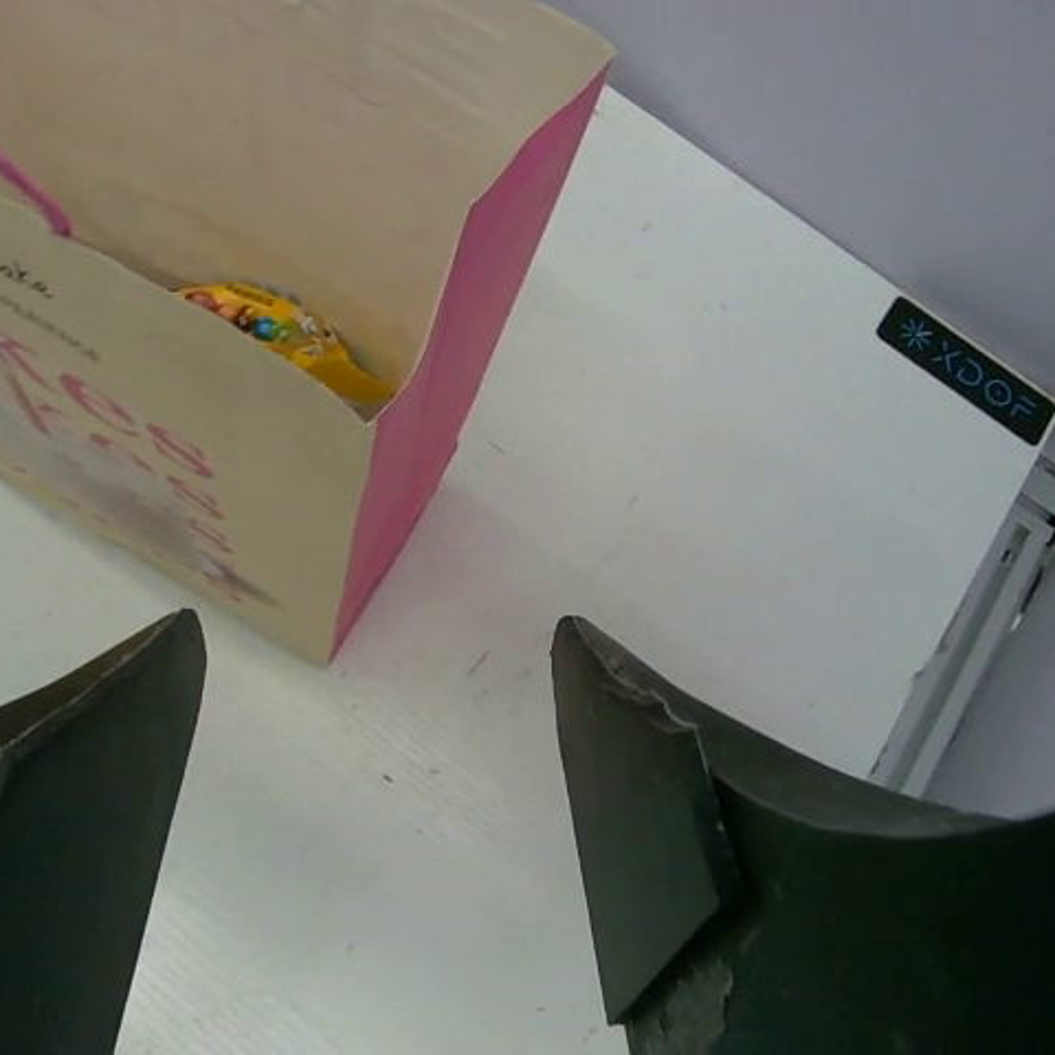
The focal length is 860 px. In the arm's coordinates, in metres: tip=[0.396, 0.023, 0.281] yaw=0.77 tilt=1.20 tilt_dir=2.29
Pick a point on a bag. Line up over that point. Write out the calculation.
Bag: at (69, 385)
Going straight down, the gripper lands at: (330, 748)
Gap right in the image ≈ -0.078 m
Gap up in the image ≈ 0.077 m
Image right, in the arm's axes = (cos(yaw), sin(yaw)) = (cos(0.77), sin(0.77)) = (0.718, 0.696)
Image up, in the arm's axes = (-sin(yaw), cos(yaw)) = (-0.696, 0.718)
Move = gap right * image right + gap up * image up = -0.078 * (0.718, 0.696) + 0.077 * (-0.696, 0.718) = (-0.110, 0.001) m
Target = tip + move = (0.396, 0.023) + (-0.110, 0.001) = (0.286, 0.024) m
Distance to move = sqrt((-0.110)^2 + 0.001^2) = 0.110 m
Lined up to begin with (within 0.02 m)? 0.110 >= 0.02, so no
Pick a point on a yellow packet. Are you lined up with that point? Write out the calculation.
Yellow packet: at (273, 319)
Going straight down, the gripper lands at: (330, 748)
Gap right in the image ≈ -0.033 m
Gap up in the image ≈ 0.166 m
Image right, in the arm's axes = (cos(yaw), sin(yaw)) = (cos(0.77), sin(0.77)) = (0.718, 0.696)
Image up, in the arm's axes = (-sin(yaw), cos(yaw)) = (-0.696, 0.718)
Move = gap right * image right + gap up * image up = -0.033 * (0.718, 0.696) + 0.166 * (-0.696, 0.718) = (-0.139, 0.096) m
Target = tip + move = (0.396, 0.023) + (-0.139, 0.096) = (0.257, 0.119) m
Distance to move = sqrt((-0.139)^2 + 0.096^2) = 0.169 m
Lined up (within 0.02 m)? 0.169 >= 0.02, so no
